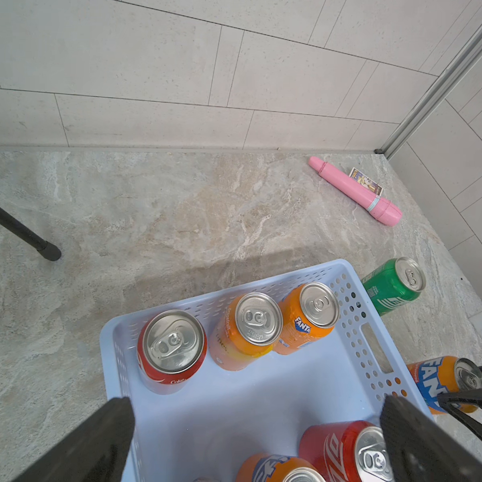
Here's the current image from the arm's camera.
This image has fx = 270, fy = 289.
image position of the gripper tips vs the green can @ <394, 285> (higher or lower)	lower
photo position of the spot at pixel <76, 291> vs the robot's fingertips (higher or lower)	higher
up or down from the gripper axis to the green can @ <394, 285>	down
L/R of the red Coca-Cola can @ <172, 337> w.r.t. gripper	left
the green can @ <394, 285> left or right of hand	right
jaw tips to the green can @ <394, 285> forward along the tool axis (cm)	25.8
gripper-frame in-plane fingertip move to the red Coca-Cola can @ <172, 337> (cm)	left 7.8, down 8.4
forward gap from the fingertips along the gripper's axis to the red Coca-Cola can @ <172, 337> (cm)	12.2
